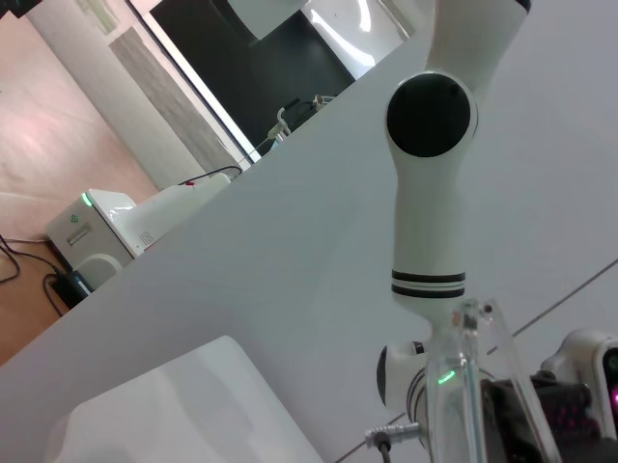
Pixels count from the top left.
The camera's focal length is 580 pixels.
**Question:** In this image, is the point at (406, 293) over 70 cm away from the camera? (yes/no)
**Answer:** No.

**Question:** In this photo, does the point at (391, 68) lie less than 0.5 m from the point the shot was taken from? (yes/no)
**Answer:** No.

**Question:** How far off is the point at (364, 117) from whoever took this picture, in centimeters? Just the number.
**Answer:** 79.4

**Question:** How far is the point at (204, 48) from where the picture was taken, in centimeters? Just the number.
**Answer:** 527.5

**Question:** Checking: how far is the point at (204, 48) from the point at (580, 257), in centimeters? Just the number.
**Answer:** 502.1

